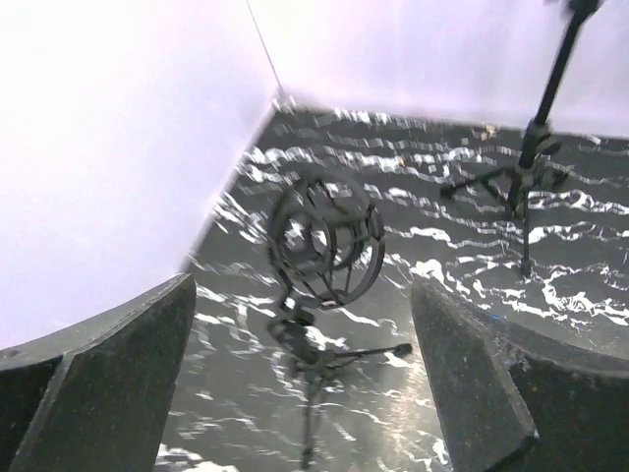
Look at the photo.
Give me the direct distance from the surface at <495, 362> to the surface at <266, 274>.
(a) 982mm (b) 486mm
(b)
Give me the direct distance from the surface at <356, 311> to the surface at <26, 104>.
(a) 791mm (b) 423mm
(b)
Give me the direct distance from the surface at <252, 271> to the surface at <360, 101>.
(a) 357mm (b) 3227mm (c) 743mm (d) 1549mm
(a)
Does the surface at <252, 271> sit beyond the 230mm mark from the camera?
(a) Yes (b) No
(a)
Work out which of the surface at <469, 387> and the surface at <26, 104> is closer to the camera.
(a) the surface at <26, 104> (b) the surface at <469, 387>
(b)
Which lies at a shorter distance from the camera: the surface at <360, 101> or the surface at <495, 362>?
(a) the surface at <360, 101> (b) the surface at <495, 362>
(b)
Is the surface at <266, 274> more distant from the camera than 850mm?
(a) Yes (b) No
(b)
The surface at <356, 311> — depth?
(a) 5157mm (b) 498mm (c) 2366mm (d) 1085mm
(b)
